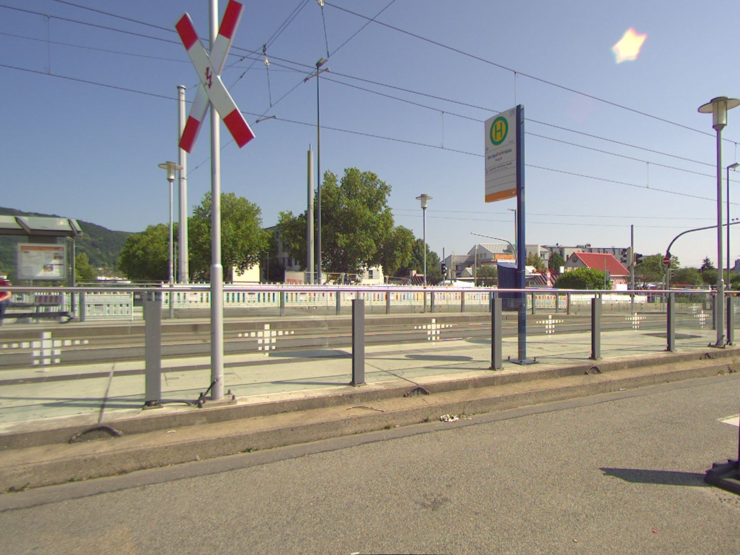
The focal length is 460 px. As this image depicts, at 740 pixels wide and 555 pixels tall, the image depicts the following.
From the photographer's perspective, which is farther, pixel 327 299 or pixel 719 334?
pixel 327 299

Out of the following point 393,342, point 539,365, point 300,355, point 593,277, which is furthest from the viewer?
point 593,277

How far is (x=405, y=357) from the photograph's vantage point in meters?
6.49

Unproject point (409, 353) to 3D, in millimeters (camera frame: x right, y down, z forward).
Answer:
(592, 1089, 6765)

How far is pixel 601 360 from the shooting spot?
652 centimetres

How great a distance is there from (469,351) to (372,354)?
1.57 meters

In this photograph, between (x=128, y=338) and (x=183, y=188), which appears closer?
(x=128, y=338)

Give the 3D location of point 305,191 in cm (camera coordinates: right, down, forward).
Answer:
(-443, -583, 3244)

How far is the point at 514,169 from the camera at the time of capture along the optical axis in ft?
21.4

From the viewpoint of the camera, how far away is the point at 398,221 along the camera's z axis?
70762 mm

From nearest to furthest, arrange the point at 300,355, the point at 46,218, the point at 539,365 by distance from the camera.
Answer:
the point at 539,365, the point at 300,355, the point at 46,218

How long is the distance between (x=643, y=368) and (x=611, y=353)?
0.48 metres

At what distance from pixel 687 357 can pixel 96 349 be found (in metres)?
10.2

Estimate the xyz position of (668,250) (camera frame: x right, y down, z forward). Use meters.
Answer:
(25.34, -2.17, 37.06)

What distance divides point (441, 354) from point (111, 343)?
21.5 feet

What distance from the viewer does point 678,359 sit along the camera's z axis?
7185mm

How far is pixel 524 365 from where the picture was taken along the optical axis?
594cm

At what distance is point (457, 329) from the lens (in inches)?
465

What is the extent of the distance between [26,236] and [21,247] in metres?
0.30

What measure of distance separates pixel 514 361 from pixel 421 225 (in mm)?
12142

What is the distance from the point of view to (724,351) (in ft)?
26.2

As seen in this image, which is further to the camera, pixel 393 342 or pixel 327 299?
pixel 327 299

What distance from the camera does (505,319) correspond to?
15025 mm
